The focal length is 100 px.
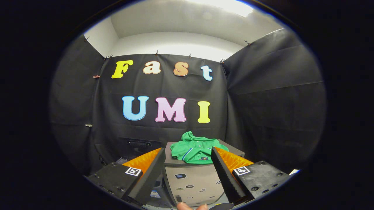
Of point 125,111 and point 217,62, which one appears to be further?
point 217,62

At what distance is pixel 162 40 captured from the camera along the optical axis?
1242 millimetres

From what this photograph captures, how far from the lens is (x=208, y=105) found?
1190 millimetres

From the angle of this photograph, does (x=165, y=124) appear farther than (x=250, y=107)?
Yes

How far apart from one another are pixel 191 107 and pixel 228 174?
42.81 inches

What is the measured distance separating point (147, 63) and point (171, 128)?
1053 millimetres

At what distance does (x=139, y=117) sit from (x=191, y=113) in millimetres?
610

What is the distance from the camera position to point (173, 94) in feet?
3.72

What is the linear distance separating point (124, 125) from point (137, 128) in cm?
16.1

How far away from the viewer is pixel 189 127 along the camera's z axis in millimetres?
1095

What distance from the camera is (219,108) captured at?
118.3 centimetres

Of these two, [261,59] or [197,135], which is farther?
[197,135]

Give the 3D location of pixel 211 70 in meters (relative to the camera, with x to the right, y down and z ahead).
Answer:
(0.348, -0.674, 1.318)

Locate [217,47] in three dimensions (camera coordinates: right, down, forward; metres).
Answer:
(0.581, -1.431, 1.482)

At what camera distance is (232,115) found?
3.581ft

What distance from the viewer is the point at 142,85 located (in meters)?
1.04

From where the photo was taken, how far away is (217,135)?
3.701 ft
